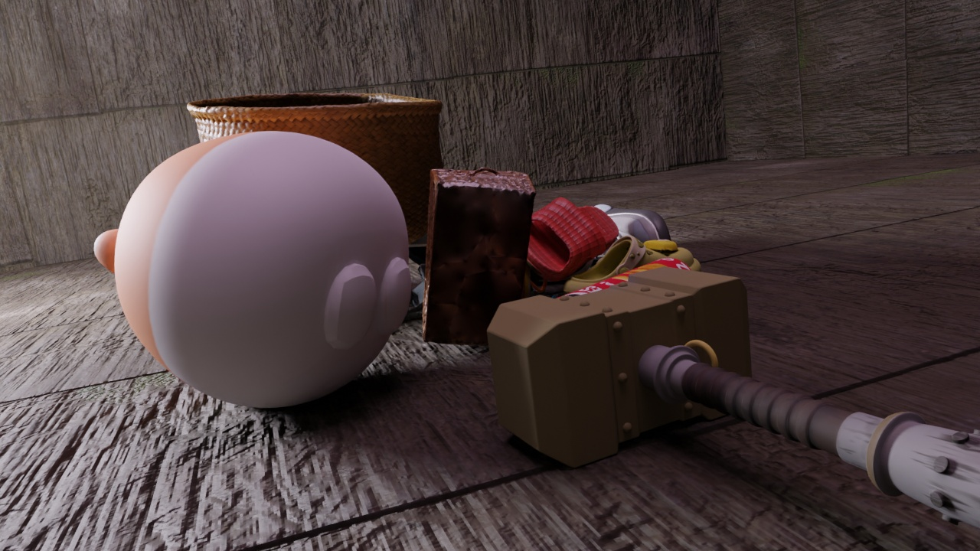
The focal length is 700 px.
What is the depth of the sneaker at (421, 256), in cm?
106.0
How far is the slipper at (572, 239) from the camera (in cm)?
98.8
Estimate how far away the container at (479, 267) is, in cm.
79.0
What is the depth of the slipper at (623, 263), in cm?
94.1
